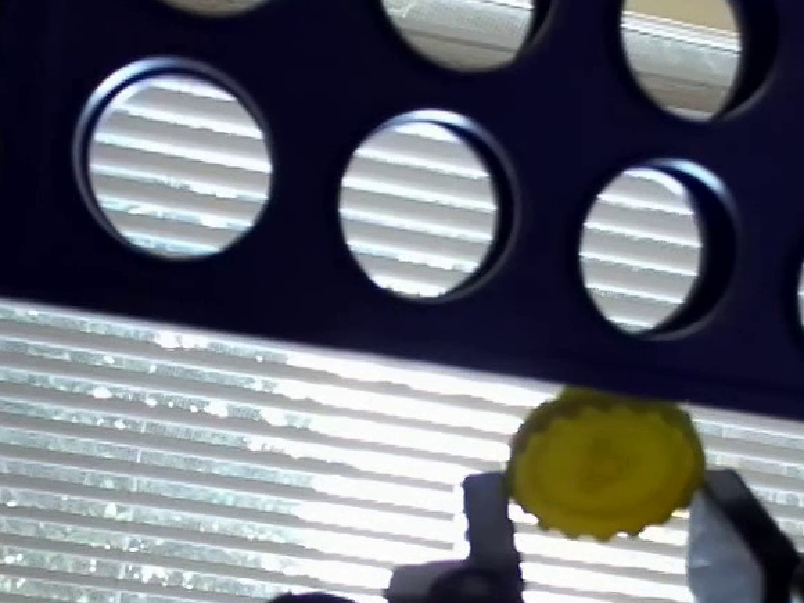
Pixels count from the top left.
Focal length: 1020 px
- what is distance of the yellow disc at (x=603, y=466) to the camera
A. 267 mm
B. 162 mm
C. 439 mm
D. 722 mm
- B
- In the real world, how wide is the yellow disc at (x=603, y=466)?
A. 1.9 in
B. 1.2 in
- B
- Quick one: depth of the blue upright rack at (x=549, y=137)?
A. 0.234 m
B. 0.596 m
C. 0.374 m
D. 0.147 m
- D
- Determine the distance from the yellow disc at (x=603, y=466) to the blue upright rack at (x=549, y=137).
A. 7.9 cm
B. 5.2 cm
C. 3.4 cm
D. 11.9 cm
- B
